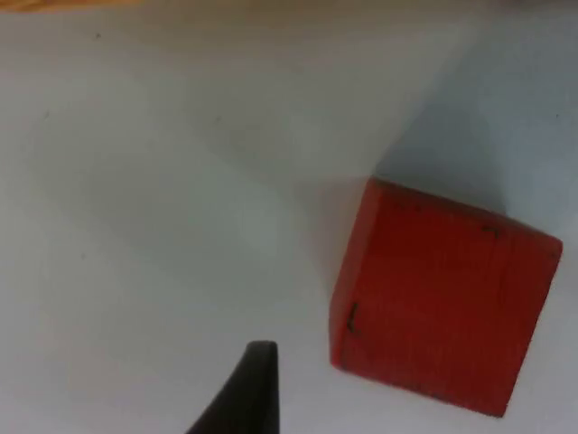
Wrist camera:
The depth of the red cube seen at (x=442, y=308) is 147 mm.
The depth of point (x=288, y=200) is 195 mm.
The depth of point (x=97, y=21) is 192 mm.
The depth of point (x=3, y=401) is 215 mm.
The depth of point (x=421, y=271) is 146 mm.
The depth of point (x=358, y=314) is 150 mm.
